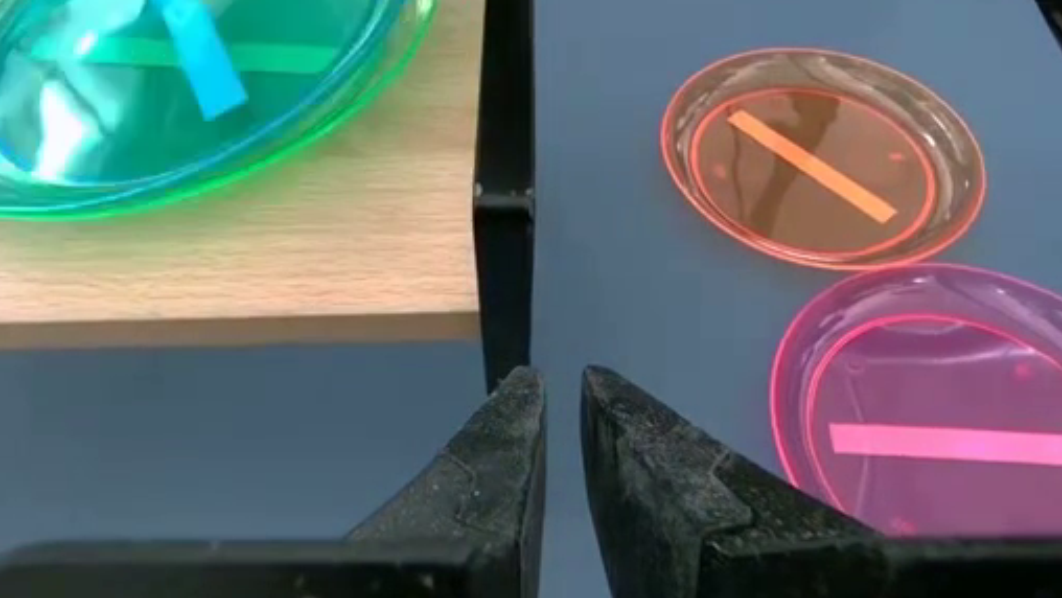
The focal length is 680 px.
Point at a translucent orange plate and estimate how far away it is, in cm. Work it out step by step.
Position in the image: (822, 157)
Edge pixels: (664, 127), (984, 191)
Size in the image = sqrt((984 - 664)^2 + (191 - 127)^2) = 326 px
Real size ≈ 15.6 cm
Depth = focal length * real size / size in the image = 680 * 15.6 / 326 = 32.5 cm
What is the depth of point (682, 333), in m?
0.297
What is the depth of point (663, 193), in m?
0.343
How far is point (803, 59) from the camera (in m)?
0.383
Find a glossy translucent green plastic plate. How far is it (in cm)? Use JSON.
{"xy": [139, 42], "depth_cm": 18.9}
